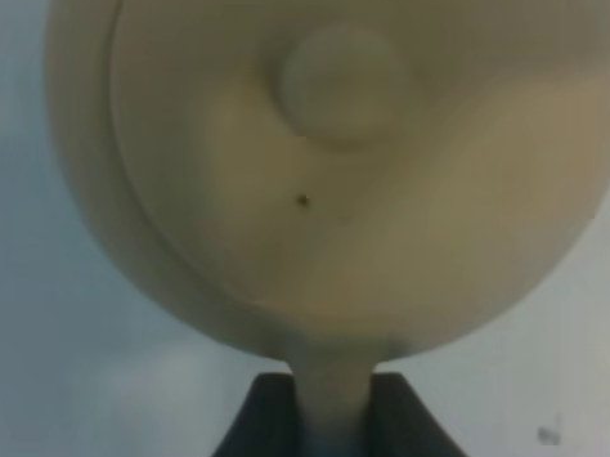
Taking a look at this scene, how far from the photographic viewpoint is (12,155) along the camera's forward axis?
0.948 feet

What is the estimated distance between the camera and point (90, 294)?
28.8 cm

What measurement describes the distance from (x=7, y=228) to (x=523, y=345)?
0.189 m

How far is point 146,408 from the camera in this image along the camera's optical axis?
28.9cm

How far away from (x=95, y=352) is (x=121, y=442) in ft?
0.112

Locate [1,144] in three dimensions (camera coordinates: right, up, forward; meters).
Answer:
(-0.112, 0.031, 0.289)

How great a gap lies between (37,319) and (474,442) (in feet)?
0.532

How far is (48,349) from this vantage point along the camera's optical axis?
0.293 meters

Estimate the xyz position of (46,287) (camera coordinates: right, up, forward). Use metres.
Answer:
(-0.095, -0.022, 0.291)

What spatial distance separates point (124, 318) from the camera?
287 mm

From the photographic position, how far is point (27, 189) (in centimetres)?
28.9

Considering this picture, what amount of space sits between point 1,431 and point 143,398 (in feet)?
0.188

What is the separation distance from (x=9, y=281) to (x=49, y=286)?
0.62 inches

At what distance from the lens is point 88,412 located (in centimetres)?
29.3

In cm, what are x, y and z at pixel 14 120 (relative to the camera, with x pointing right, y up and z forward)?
(-10.6, 4.0, 28.7)

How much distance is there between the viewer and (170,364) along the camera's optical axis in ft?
0.938

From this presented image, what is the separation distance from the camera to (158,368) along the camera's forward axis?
28.7cm

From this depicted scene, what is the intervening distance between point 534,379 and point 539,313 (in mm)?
22
